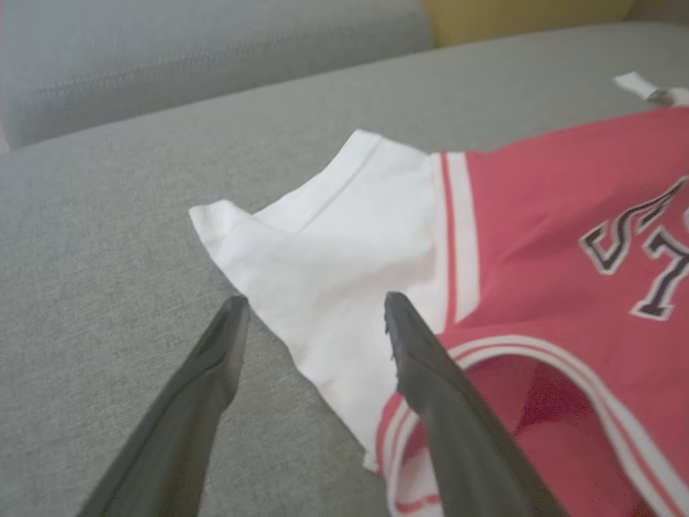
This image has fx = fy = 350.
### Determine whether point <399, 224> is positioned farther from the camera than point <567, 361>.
Yep.

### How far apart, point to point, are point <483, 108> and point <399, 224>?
~0.141 metres.

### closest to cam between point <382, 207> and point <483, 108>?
Point <382, 207>.

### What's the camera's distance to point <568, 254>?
~0.162 metres.

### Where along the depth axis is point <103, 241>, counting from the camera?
~0.168 metres.

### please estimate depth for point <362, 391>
~0.129 metres.

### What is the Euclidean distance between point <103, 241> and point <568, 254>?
~0.222 metres.

